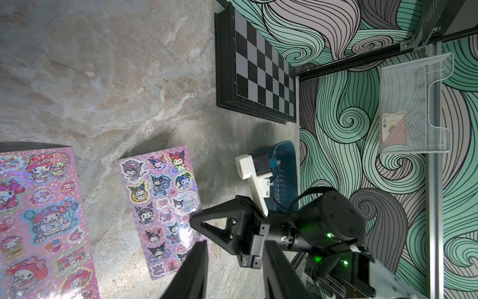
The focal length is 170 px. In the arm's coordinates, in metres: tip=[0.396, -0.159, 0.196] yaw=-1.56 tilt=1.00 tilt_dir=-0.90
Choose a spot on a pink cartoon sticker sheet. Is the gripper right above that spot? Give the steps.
Pink cartoon sticker sheet: at (47, 267)
Spot straight below the gripper: (129, 205)
Gap right in the picture ≈ -0.063 m
Gap up in the picture ≈ -0.049 m
Picture right, in the arm's axes = (cos(yaw), sin(yaw)) = (cos(-1.56), sin(-1.56)) = (0.011, -1.000)
Picture up, in the arm's axes = (-sin(yaw), cos(yaw)) = (1.000, 0.011)
Move = gap right × picture right + gap up × picture up = -0.063 × (0.011, -1.000) + (-0.049) × (1.000, 0.011) = (-0.050, 0.062) m
Goal = tip + move = (0.396, -0.159) + (-0.050, 0.062) = (0.346, -0.097) m
Length of the move = √((-0.050)² + 0.062²) = 0.080 m
Lined up (within 0.02 m)? 0.080 ≥ 0.02, so no
